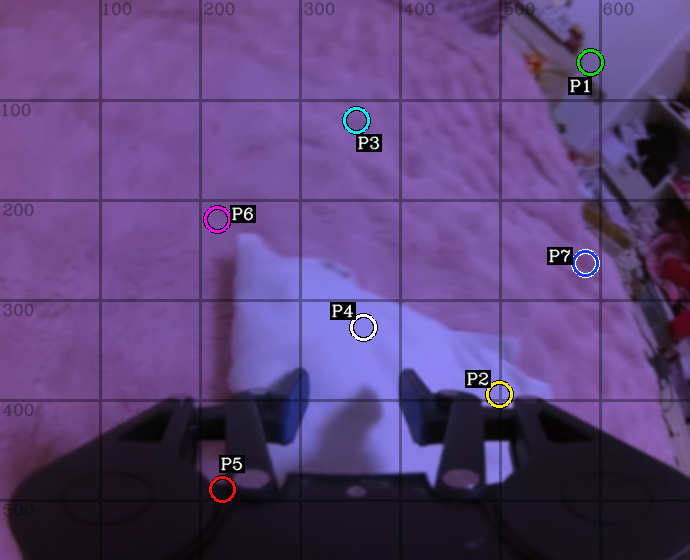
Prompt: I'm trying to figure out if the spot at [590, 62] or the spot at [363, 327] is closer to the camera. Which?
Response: the spot at [363, 327]

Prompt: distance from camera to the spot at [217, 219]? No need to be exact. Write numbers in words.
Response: two hundred fifty-eight millimetres

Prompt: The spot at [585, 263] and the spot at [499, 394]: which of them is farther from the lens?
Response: the spot at [585, 263]

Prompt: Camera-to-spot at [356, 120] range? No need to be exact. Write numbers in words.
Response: four hundred fifty-nine millimetres

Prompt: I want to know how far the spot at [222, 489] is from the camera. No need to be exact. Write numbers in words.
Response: fifty-nine millimetres

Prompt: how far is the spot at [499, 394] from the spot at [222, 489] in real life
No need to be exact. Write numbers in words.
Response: two hundred fourteen millimetres

